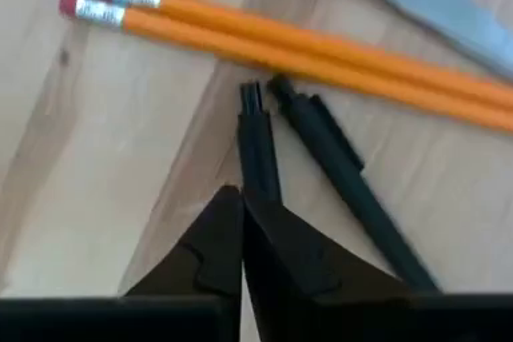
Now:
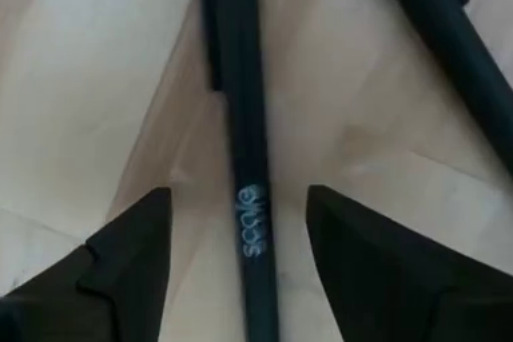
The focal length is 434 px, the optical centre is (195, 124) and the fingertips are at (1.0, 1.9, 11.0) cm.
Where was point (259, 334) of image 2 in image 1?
out of view
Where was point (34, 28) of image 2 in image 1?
[57, 177]
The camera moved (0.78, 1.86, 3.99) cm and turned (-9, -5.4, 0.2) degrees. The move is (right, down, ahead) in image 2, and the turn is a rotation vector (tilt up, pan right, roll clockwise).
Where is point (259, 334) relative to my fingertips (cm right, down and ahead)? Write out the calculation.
Match in image 1: out of view, so can't triangulate
Depth ~ 11.7 cm
Right of the camera = (x - centre x) * depth / focal length = (259 - 195) * 11.7 / 434 = 1.7 cm
Down from the camera = (y - centre y) * depth / focal length = (334 - 124) * 11.7 / 434 = 5.7 cm
From the fingertips = (right, down, depth) - fingertips = (1.7, 5.7, 11.7) - (1.0, 1.9, 11.0) = (0.7, 3.8, 0.7) cm
Would closing now pinch that exact spot? no
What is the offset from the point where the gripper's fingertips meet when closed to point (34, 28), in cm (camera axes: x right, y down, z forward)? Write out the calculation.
Match in image 1: (57, 177)
Lens distortion: small
With the camera's turn undone = (57, 177) rotated by (9, 5.4, -0.2) degrees = (102, 108)
Parallax in y = 108 - 28 = 80 px
Pixels from centre = 108 - 124 = -16 px
Depth = (focal length * move down - pixels from centre * move ahead) / parallax = (434 * 1.86 - (-16) * 3.99) / 80 = (807.24 - (-63.84)) / 80 = 871.08 / 80 = 10.9 cm
Right of the camera = (x - centre x) * depth / focal length = (34 - 195) * 10.9 / 434 = -4.0 cm
Down from the camera = (y - centre y) * depth / focal length = (28 - 124) * 10.9 / 434 = -2.4 cm
From the fingertips = (right, down, depth) - fingertips = (-4.0, -2.4, 10.9) - (1.0, 1.9, 11.0) = (-5.0, -4.3, -0.1) cm
Would closing now pinch that exact spot? no
